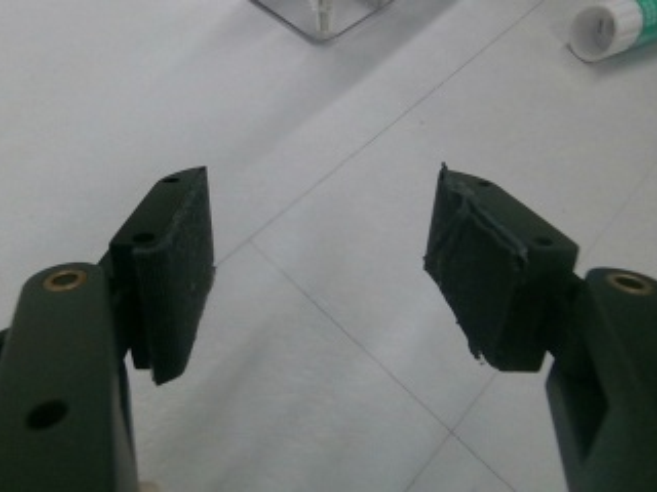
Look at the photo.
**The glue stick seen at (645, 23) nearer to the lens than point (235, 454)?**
No

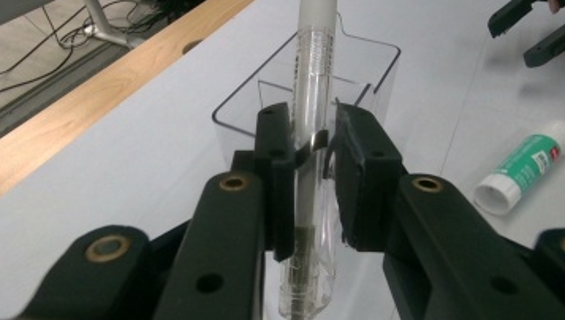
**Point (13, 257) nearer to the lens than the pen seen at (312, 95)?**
No

